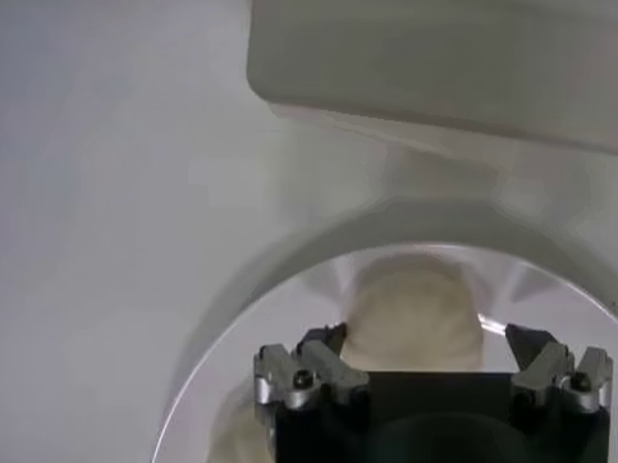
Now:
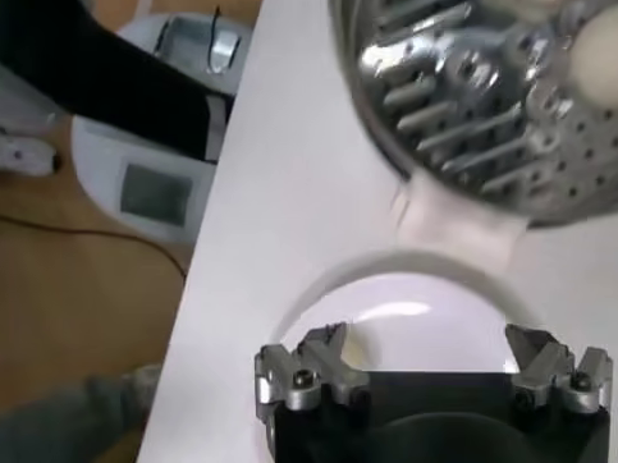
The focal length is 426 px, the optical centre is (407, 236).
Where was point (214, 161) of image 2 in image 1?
hidden
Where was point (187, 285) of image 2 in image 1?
out of view
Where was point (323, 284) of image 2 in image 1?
[232, 300]
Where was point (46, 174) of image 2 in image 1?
out of view
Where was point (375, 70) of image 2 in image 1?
out of view
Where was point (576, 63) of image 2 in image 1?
out of view
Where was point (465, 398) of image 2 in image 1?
on the gripper
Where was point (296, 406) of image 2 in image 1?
on the gripper
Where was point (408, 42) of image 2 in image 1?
out of view
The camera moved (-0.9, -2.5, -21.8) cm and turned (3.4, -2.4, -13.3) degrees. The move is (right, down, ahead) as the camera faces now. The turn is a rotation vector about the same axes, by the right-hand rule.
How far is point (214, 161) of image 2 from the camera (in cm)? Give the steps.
In image 1: hidden, so can't triangulate
Depth: about 102.0 cm
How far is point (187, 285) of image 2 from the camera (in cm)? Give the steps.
In image 1: out of view, so can't triangulate
Depth: about 48.0 cm
